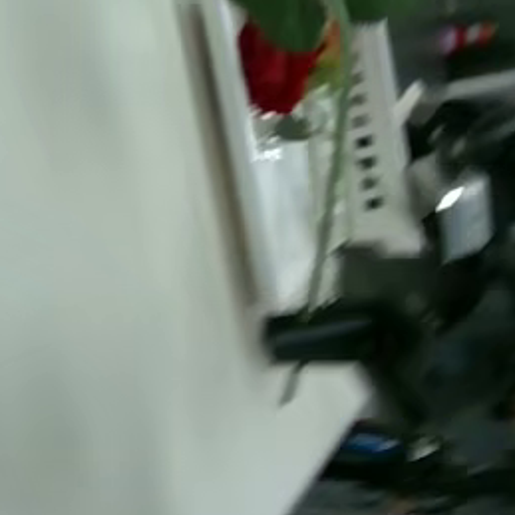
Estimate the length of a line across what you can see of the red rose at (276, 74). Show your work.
Physical size ~ 6.2 cm
Edge pixels: (241, 60), (304, 86)
Apparent size = sqrt((304 - 241)**2 + (86 - 60)**2) = 68 px
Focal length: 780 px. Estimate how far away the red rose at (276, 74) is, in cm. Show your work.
Depth = focal length * physical size / apparent size = 780 * 6.2 / 68 = 71.1 cm
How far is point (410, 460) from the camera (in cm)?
107.9
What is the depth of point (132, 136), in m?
0.617
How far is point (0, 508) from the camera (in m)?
0.454
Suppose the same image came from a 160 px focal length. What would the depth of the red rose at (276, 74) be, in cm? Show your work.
Depth = focal length * physical size / apparent size = 160 * 6.2 / 68 = 14.6 cm
